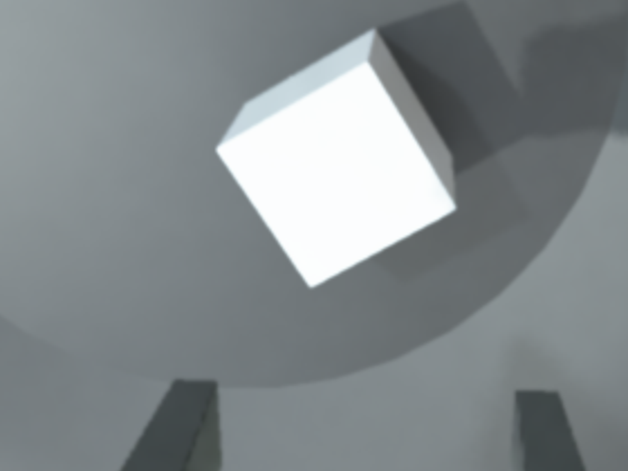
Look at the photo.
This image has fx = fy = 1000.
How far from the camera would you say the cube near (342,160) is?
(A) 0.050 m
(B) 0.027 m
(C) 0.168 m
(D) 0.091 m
C
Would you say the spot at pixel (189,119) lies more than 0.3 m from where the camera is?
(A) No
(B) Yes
A
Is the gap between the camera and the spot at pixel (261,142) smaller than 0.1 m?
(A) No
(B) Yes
A
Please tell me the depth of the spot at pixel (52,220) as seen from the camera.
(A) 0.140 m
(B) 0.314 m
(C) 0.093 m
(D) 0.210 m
D
